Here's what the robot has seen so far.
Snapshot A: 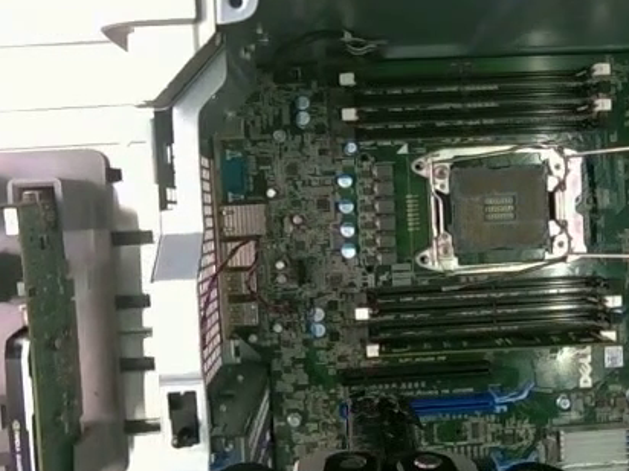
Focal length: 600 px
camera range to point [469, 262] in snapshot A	35.5 centimetres.
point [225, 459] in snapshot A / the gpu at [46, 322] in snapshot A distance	13.1 centimetres.
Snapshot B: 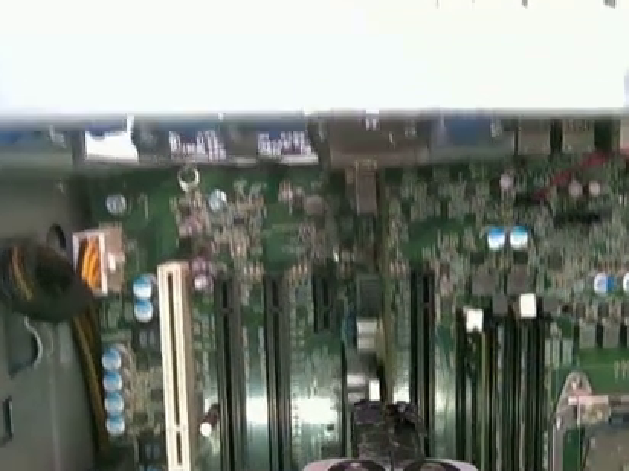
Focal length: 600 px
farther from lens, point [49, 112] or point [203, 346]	Point [203, 346].
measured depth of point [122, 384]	25.7 centimetres.
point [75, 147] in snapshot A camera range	38.4 centimetres.
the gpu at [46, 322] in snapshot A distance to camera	31.8 centimetres.
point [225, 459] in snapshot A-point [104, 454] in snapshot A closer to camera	Point [225, 459] in snapshot A.
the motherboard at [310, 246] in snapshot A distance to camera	35.9 centimetres.
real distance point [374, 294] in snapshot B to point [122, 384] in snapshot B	11.2 centimetres.
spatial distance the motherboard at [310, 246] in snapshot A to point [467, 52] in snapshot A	14.7 centimetres.
